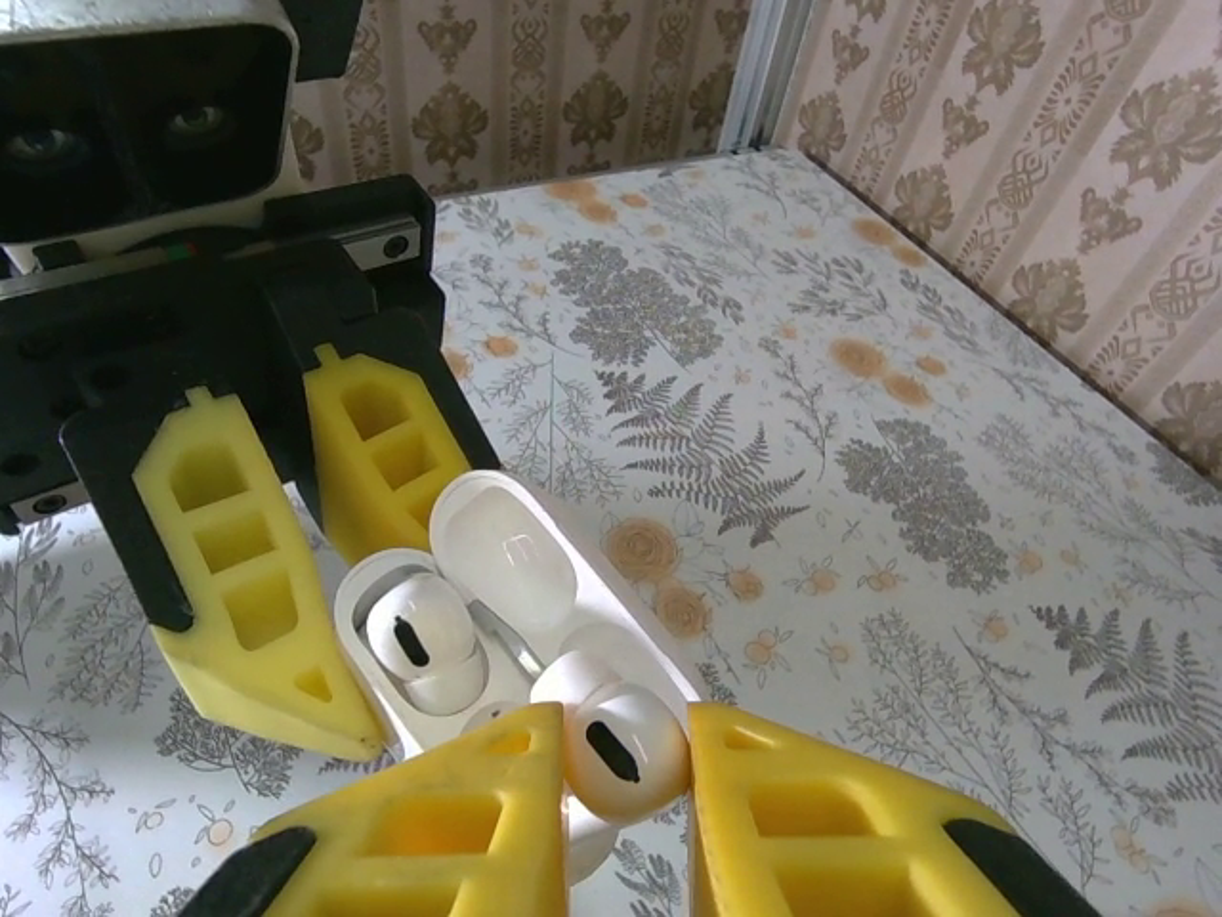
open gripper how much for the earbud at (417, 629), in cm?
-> 1.4cm.
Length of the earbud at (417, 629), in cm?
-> 2.1cm.
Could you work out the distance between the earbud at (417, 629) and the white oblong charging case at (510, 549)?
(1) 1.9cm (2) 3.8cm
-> 1
